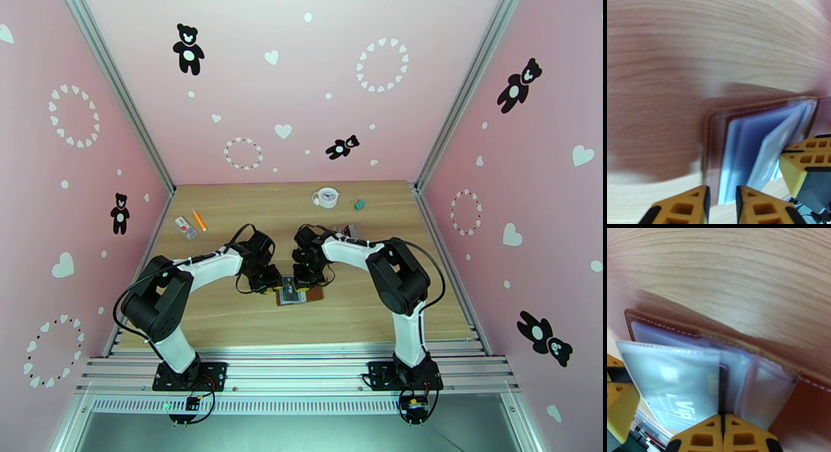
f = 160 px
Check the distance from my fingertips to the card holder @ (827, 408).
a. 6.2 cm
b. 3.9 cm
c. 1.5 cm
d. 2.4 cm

a. 6.2 cm

